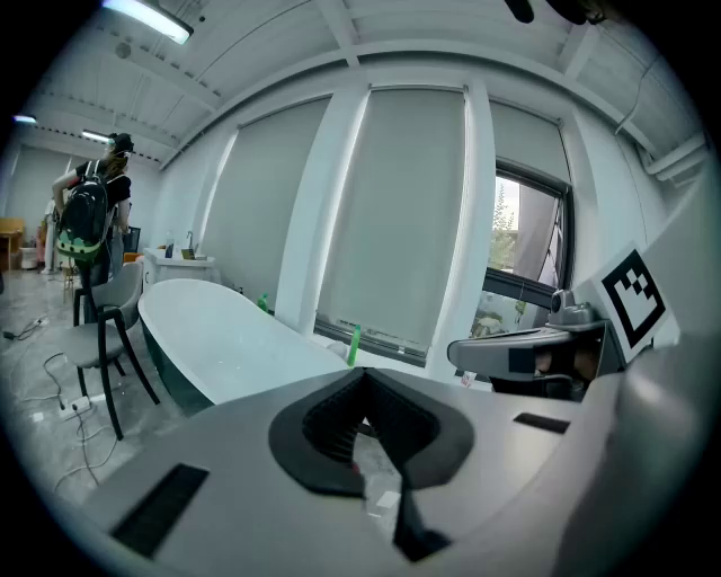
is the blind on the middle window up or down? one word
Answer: Down
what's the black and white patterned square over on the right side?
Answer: a fiducial marker tag
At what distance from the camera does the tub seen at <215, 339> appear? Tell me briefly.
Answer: About 878 millimetres from the camera.
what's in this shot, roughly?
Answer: A fisheye view past a gripper into a bright white room with a bathtub, a chair, tall windows with blinds and a person standing at the left.
